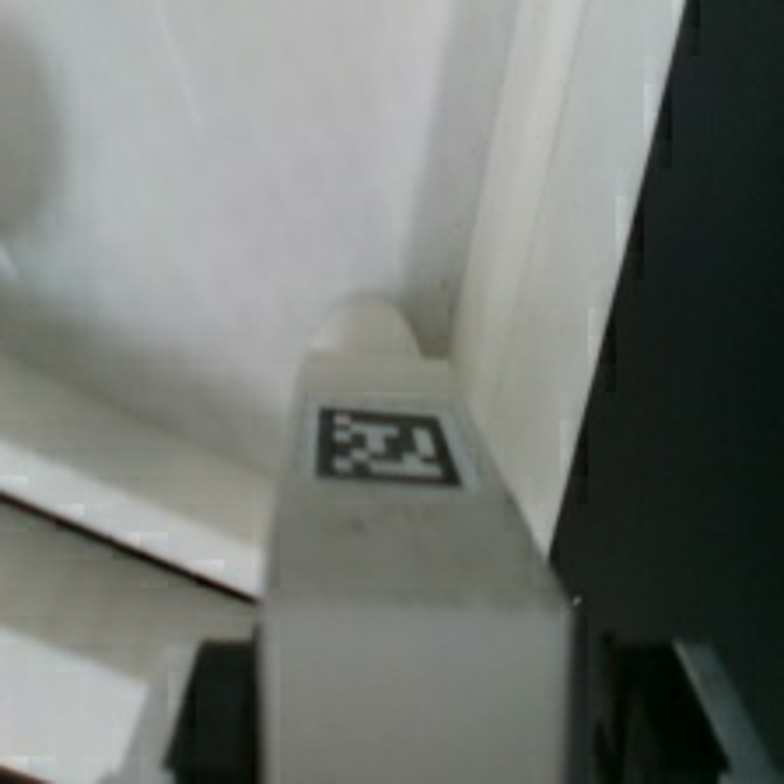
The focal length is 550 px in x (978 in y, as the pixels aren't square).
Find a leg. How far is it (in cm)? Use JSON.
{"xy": [393, 526], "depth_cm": 7.2}
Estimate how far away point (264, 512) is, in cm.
13.0
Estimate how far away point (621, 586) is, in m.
0.17
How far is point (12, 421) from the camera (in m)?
0.12
